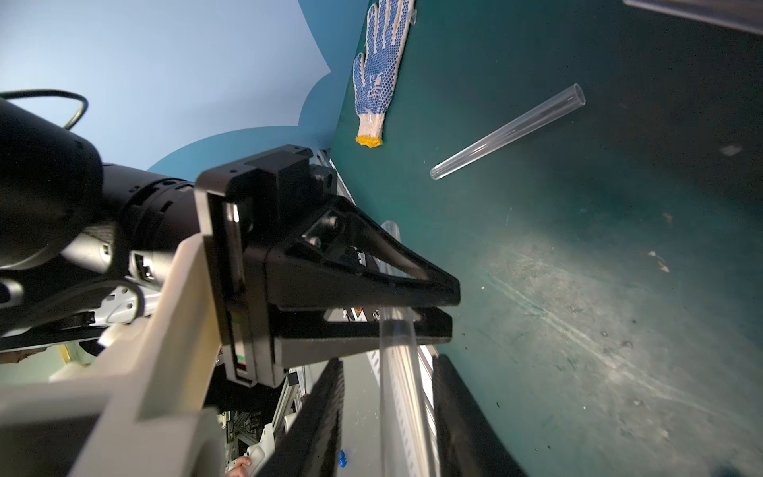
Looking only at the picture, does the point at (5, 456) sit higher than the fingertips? no
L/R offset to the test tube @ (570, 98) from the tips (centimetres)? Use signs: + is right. 13.5
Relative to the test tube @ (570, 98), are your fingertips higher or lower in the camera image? lower
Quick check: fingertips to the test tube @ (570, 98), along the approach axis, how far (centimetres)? 15.0
